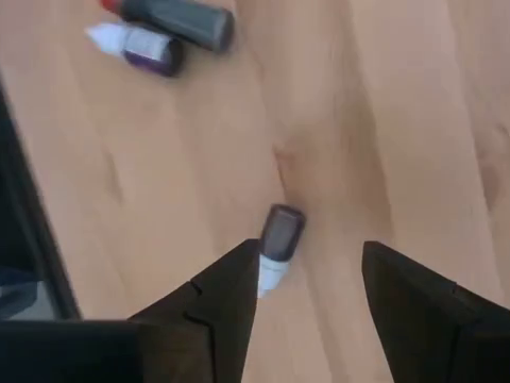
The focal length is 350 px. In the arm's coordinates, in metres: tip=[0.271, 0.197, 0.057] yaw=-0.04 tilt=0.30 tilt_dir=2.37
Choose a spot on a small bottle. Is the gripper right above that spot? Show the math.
Small bottle: pixel (278, 244)
Where the gripper would land: (336, 209)
Error right in the image ≈ -0.025 m
Error up in the image ≈ -0.016 m
Image right, in the arm's axes = (cos(yaw), sin(yaw)) = (cos(-0.04), sin(-0.04)) = (0.999, -0.040)
Image up, in the arm's axes = (-sin(yaw), cos(yaw)) = (0.040, 0.999)
Move = error right × image right + error up × image up = -0.025 × (0.999, -0.040) + (-0.016) × (0.040, 0.999) = (-0.026, -0.015) m
Goal = tip + move = (0.271, 0.197) + (-0.026, -0.015) = (0.245, 0.182) m
Distance to move = √((-0.026)² + (-0.015)²) = 0.030 m
Lined up (within 0.02 m)? 0.030 ≥ 0.02, so no
